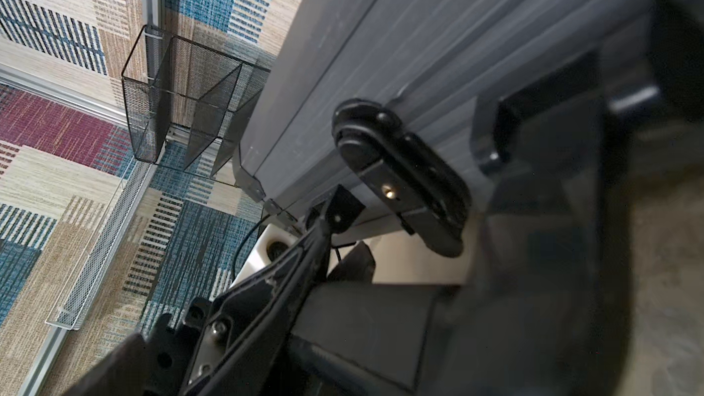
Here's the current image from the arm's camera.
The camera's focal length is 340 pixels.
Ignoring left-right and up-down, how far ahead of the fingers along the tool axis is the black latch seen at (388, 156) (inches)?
1.3 in
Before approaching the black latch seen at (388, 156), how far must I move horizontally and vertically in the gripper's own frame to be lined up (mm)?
23 mm to the right, 41 mm up
